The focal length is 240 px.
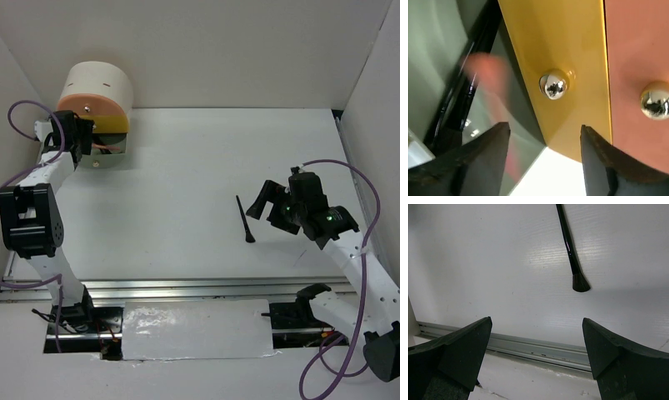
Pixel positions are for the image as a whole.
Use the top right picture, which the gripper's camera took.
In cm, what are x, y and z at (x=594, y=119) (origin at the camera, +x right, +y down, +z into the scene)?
(4.4, 1.7, 18.7)

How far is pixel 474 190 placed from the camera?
91 mm

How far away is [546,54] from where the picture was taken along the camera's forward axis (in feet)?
0.565

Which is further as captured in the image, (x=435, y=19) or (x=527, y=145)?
(x=527, y=145)

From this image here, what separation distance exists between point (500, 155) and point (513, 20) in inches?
3.72

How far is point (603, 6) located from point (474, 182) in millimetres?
108

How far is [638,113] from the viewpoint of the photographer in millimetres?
157

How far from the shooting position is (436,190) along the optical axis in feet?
0.205

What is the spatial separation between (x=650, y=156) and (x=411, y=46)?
0.217 meters

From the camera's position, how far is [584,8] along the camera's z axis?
0.442ft

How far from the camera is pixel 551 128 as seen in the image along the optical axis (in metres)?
0.231

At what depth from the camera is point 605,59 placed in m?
0.146

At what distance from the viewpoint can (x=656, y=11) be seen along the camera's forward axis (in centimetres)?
11.4

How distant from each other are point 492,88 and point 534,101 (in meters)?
0.067

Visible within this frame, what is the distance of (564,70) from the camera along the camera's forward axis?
0.172 m

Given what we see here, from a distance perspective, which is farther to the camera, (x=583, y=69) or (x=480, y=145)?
(x=583, y=69)

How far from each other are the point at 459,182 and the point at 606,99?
0.386 feet

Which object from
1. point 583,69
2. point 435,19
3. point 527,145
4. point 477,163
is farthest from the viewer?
point 527,145

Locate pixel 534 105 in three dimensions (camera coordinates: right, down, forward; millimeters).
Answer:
(-3, 7, 222)

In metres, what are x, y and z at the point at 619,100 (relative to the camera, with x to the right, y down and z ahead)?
(0.056, 0.002, 0.160)

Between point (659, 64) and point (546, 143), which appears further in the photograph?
point (546, 143)

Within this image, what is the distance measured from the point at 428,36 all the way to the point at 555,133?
0.146 m

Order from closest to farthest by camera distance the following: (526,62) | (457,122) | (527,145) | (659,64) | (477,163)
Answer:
(477,163), (659,64), (526,62), (457,122), (527,145)
